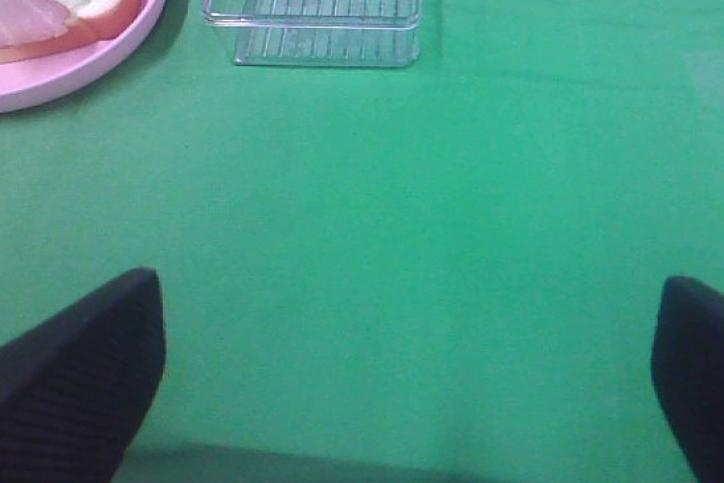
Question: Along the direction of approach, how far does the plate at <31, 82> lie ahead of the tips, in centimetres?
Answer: ~27.3 centimetres

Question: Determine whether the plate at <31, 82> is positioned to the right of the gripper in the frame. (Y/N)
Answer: N

